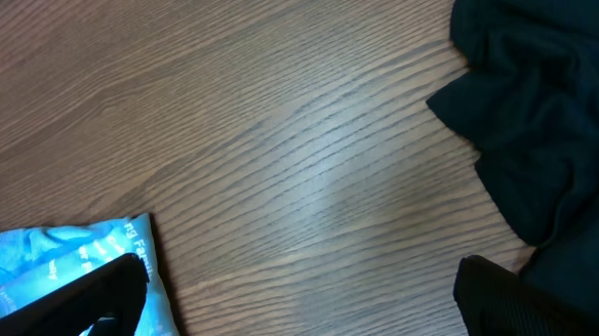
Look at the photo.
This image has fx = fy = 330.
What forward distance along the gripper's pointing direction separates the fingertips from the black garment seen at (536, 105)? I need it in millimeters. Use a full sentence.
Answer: The gripper's remaining advance to be level with the black garment seen at (536, 105) is 165mm.
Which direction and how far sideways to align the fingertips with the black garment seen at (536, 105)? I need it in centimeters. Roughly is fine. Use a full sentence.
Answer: Measured sideways from the fingers, the position of the black garment seen at (536, 105) is 17cm to the right.
